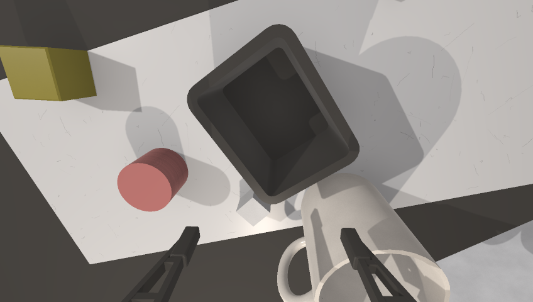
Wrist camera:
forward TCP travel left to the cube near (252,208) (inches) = 3.4
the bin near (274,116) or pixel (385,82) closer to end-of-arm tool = bin near (274,116)
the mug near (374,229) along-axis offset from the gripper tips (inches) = 0.7
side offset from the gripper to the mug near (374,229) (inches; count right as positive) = +2.8
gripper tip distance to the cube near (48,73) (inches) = 8.2
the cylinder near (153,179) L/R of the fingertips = left
